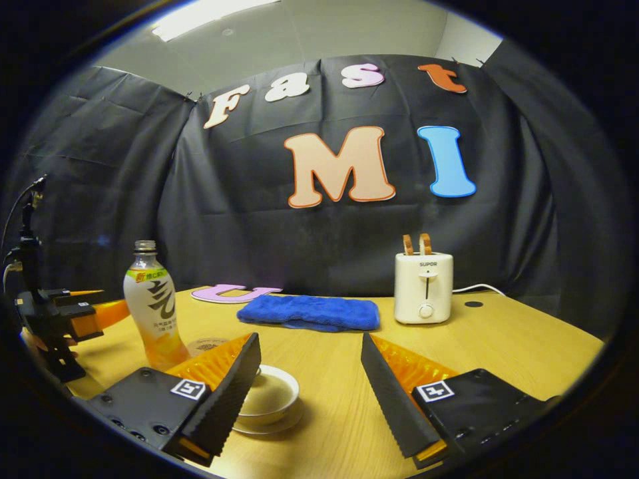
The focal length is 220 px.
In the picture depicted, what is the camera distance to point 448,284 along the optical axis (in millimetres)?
365

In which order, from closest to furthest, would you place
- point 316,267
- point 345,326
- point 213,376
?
1. point 213,376
2. point 345,326
3. point 316,267

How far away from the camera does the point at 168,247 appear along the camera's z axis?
2.946 feet

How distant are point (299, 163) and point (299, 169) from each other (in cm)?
2.9

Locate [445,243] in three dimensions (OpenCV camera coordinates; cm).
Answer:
(39.2, 1.1, 58.3)

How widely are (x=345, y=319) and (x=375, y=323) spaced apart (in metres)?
0.06

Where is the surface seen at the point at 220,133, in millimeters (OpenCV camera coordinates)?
(-519, -641, 914)

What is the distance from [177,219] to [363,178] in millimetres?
893

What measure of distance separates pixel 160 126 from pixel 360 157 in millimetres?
1243

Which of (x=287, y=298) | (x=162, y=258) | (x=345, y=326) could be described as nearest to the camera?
(x=345, y=326)

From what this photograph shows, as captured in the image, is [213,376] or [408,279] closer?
[213,376]

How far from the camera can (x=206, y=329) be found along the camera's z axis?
378 mm

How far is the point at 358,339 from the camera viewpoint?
13.87 inches

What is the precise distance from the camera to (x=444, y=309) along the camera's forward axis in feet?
1.19

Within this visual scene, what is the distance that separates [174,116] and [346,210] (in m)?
1.38

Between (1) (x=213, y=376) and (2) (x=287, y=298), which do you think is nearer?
(1) (x=213, y=376)

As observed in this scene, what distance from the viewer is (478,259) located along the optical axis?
1.777ft

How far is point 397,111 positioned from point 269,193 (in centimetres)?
64.4

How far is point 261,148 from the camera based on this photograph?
812mm

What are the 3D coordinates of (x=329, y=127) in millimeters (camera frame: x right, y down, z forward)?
(39, -510, 748)

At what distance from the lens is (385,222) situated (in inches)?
25.91

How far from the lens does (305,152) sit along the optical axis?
75.0 cm

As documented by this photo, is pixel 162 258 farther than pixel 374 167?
Yes
